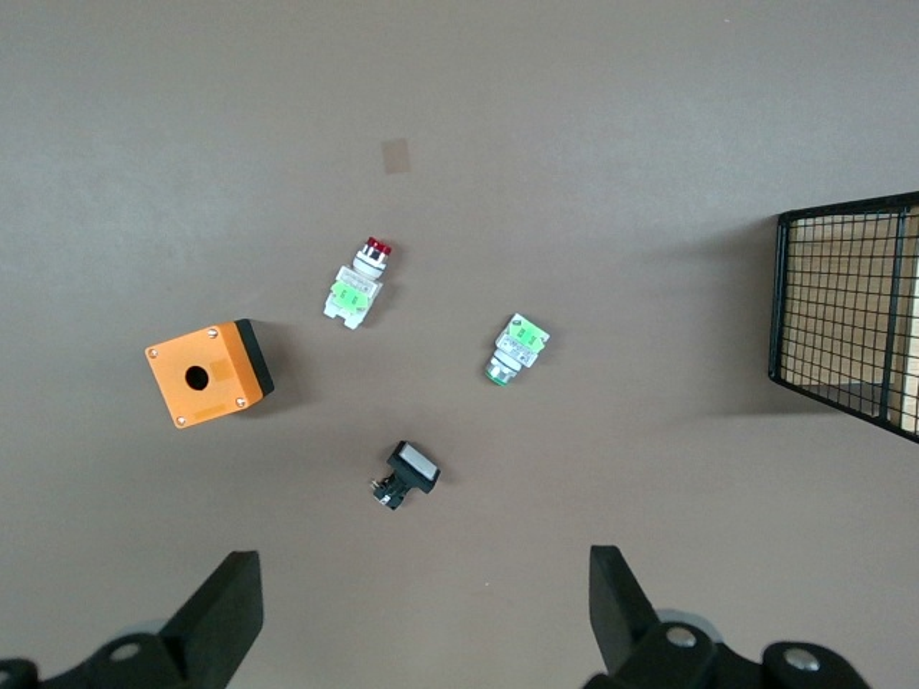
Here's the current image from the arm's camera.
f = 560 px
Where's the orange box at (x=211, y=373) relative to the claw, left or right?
Left
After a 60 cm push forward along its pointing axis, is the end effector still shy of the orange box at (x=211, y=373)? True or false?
False
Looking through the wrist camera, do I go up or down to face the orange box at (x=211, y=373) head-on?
Up
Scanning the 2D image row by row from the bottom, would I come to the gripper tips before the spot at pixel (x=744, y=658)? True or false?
False
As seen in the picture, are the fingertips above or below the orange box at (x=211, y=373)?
Below
